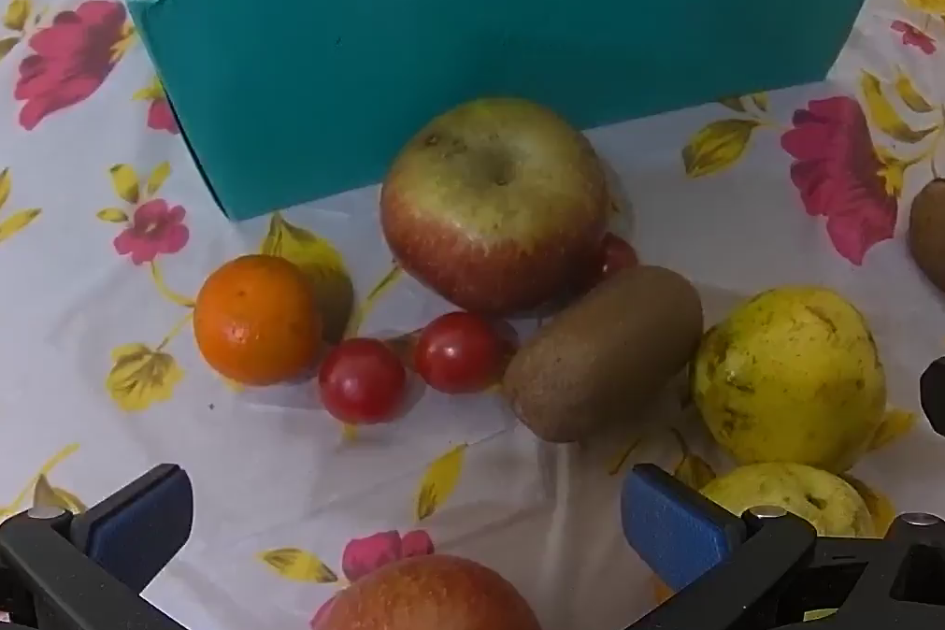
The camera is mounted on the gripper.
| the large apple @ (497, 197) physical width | 6.5 centimetres. |
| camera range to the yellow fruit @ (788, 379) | 16.5 centimetres. |
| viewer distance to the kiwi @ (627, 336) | 18.8 centimetres. |
